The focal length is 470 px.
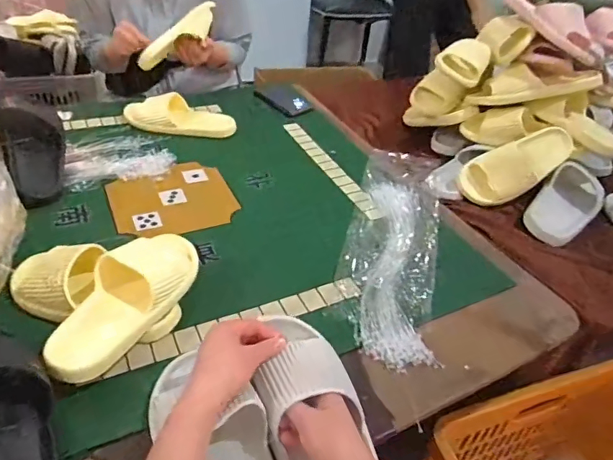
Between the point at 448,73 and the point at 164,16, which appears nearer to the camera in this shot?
the point at 448,73

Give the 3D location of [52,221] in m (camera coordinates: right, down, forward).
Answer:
(-0.430, -0.014, 0.801)

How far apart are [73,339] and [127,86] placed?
3.469 feet

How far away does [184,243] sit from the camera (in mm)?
692

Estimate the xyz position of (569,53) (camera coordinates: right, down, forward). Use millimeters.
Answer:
(555, -372, 980)

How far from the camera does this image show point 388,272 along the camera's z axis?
0.741 m

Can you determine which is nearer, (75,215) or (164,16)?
(75,215)

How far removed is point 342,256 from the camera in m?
0.790

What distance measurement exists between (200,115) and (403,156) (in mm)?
478

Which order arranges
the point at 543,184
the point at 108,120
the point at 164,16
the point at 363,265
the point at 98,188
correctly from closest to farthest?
the point at 363,265
the point at 98,188
the point at 543,184
the point at 108,120
the point at 164,16

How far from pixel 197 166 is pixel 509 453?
83.2 cm

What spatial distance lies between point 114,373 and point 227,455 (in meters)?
0.192

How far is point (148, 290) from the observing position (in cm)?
59.8

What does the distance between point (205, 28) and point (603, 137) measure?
3.125 ft

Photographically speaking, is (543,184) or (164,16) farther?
(164,16)

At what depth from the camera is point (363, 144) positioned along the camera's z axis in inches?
43.05

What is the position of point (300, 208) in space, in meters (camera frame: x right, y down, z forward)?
(-0.012, -0.042, 0.890)

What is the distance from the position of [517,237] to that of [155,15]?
3.719ft

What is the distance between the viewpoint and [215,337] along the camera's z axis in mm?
500

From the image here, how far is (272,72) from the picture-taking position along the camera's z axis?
1.649m

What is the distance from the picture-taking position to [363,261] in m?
0.767

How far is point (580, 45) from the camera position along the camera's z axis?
952mm

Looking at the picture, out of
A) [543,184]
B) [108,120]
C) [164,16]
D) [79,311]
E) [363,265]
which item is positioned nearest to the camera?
[79,311]
